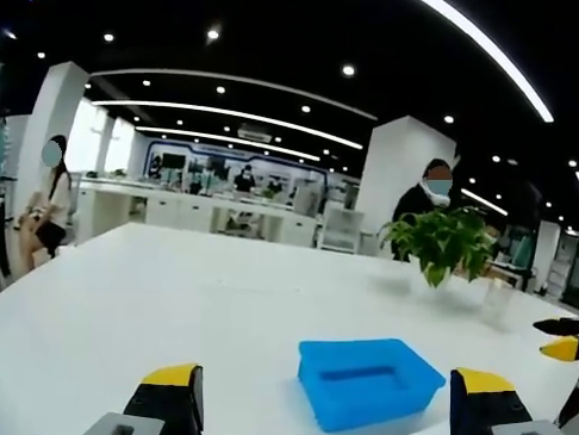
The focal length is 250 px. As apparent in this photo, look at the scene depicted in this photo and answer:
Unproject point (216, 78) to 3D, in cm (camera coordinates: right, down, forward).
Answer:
(-126.1, -228.0, 353.4)

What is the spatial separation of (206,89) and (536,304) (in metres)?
5.173

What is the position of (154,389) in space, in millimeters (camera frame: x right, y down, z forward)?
(-57, 63, 71)

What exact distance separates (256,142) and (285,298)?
5.481 meters

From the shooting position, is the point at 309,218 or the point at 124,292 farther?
the point at 309,218

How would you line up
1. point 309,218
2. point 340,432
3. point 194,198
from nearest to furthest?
point 340,432 < point 194,198 < point 309,218

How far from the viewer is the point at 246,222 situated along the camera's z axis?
447.8cm

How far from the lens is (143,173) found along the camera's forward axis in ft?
18.040

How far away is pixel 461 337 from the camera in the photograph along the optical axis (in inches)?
17.49

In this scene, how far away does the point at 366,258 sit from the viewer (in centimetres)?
127.1

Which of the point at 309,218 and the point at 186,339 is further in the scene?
the point at 309,218

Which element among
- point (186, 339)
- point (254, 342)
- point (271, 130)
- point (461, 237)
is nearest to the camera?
point (186, 339)

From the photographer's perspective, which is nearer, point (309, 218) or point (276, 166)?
point (309, 218)

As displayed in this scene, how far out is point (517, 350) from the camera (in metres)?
0.363

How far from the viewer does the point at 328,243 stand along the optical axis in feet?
10.172

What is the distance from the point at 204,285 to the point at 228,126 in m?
5.539

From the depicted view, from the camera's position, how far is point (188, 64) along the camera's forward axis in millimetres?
3084

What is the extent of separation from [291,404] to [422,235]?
25.94 inches

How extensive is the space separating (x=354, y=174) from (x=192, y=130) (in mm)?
3930

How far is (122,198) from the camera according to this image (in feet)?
9.751

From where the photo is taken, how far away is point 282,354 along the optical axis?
341mm

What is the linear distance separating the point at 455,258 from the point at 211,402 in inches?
28.71

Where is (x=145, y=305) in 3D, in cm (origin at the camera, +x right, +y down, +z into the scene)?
(-27.1, 14.9, 38.8)
